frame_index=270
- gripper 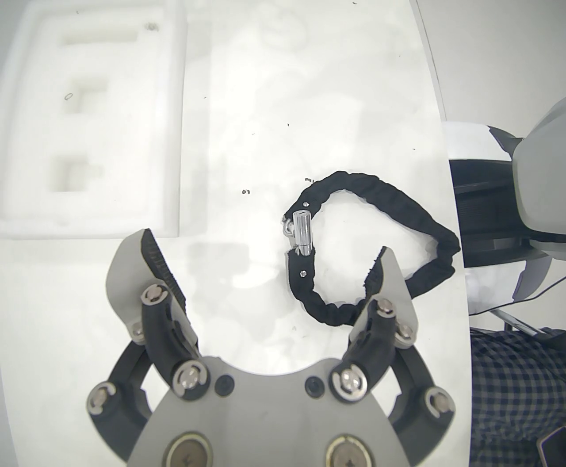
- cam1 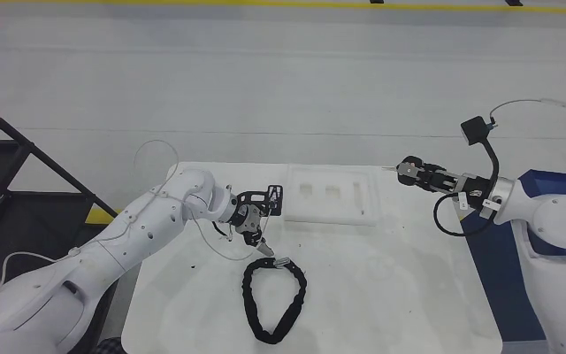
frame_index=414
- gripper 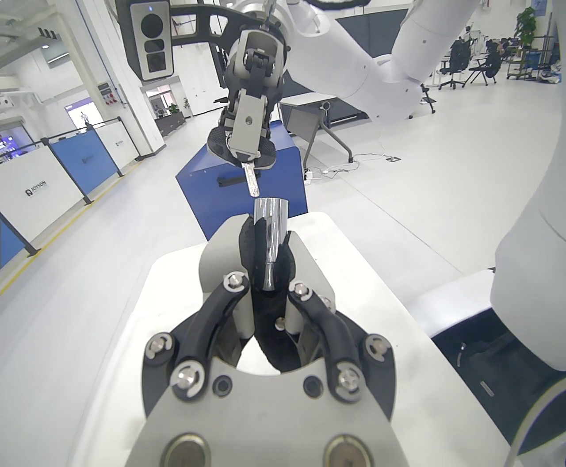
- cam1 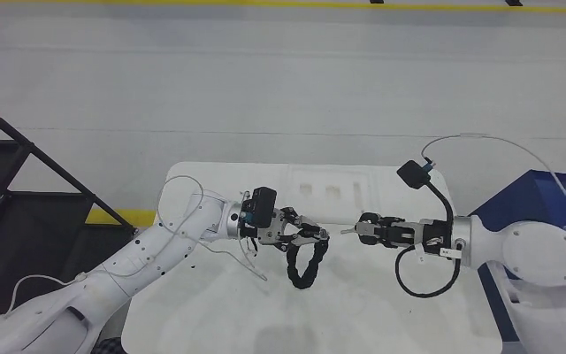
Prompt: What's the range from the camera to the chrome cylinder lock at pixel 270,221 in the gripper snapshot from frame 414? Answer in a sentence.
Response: Relative to the camera, the chrome cylinder lock at pixel 270,221 in the gripper snapshot from frame 414 sits at a depth of 118 millimetres.

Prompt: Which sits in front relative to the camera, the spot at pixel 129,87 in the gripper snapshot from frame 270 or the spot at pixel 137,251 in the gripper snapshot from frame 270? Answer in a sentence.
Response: Comparing how far the spot at pixel 129,87 in the gripper snapshot from frame 270 and the spot at pixel 137,251 in the gripper snapshot from frame 270 are from the camera, the nearer is the spot at pixel 137,251 in the gripper snapshot from frame 270.

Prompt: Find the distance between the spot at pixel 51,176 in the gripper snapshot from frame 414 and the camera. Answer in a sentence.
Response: The spot at pixel 51,176 in the gripper snapshot from frame 414 has a depth from the camera of 3042 millimetres.

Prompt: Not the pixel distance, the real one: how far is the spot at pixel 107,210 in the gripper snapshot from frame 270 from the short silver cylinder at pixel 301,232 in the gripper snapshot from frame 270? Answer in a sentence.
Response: As the crow flies, the spot at pixel 107,210 in the gripper snapshot from frame 270 to the short silver cylinder at pixel 301,232 in the gripper snapshot from frame 270 is 200 millimetres.

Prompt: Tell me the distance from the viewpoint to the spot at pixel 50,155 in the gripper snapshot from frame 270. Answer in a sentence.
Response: The photo places the spot at pixel 50,155 in the gripper snapshot from frame 270 at a depth of 211 millimetres.

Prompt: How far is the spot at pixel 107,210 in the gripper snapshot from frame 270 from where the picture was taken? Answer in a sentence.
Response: The camera's distance to the spot at pixel 107,210 in the gripper snapshot from frame 270 comes out to 207 millimetres.

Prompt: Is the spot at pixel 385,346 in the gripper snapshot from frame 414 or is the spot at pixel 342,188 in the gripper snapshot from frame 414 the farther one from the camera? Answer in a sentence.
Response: When the spot at pixel 385,346 in the gripper snapshot from frame 414 and the spot at pixel 342,188 in the gripper snapshot from frame 414 are compared by camera distance, the farther is the spot at pixel 342,188 in the gripper snapshot from frame 414.

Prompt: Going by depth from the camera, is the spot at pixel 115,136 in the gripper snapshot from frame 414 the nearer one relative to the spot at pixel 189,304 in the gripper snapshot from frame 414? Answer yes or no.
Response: No.

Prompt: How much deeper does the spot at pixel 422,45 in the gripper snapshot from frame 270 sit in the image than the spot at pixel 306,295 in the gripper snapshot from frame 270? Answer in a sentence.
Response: The spot at pixel 422,45 in the gripper snapshot from frame 270 is more remote from the camera than the spot at pixel 306,295 in the gripper snapshot from frame 270 by 77 millimetres.

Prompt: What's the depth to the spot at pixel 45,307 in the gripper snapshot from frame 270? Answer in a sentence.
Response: The distance from the camera to the spot at pixel 45,307 in the gripper snapshot from frame 270 is 216 millimetres.

